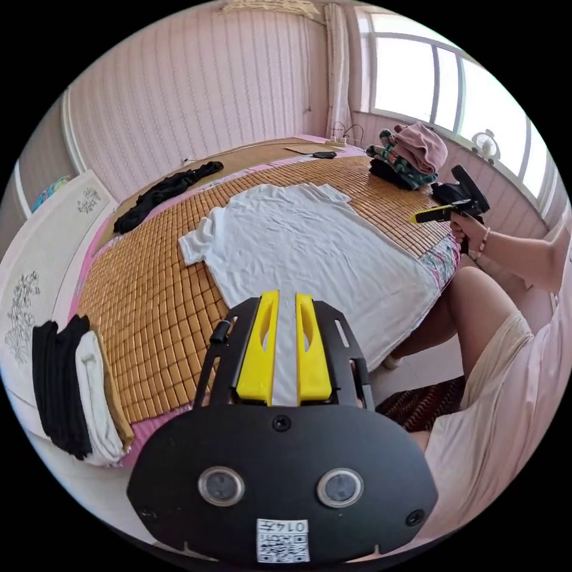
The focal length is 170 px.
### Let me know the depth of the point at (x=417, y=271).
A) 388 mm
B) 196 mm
A)

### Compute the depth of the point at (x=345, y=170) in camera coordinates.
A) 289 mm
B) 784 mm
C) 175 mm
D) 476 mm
B)

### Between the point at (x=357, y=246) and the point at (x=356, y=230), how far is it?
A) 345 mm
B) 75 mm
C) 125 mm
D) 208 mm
B)

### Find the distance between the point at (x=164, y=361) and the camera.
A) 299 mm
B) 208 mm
A)

